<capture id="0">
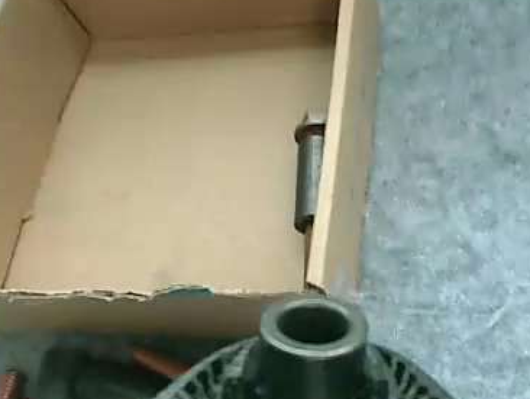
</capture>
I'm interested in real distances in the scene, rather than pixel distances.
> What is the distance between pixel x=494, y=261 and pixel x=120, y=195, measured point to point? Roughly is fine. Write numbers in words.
sixteen centimetres
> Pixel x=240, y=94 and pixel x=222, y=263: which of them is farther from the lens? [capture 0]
pixel x=240, y=94
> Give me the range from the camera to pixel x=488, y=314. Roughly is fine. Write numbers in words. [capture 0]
twenty-one centimetres
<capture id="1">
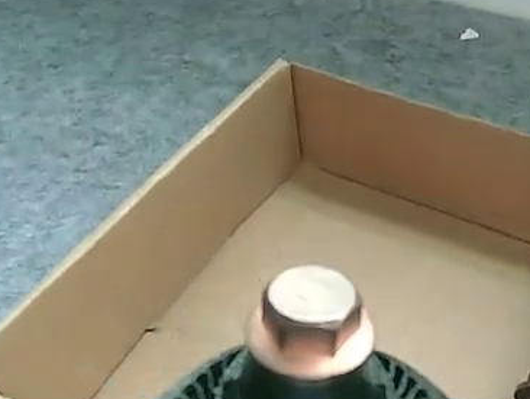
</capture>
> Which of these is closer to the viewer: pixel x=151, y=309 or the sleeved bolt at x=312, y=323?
the sleeved bolt at x=312, y=323
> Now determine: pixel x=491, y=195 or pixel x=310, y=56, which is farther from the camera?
pixel x=310, y=56
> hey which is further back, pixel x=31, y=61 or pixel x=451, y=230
pixel x=31, y=61
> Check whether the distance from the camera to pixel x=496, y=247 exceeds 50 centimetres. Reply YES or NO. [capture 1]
NO
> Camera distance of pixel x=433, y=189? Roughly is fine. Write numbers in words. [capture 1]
twenty-five centimetres
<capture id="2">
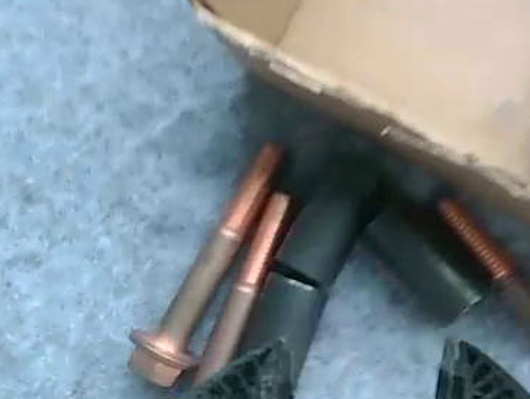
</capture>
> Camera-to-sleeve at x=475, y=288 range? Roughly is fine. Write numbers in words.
sixteen centimetres
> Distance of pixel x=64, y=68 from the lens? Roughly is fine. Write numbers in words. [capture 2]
twenty-two centimetres
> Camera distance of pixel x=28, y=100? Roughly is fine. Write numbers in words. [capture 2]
twenty-two centimetres
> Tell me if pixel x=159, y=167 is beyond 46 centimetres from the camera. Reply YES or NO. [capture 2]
NO
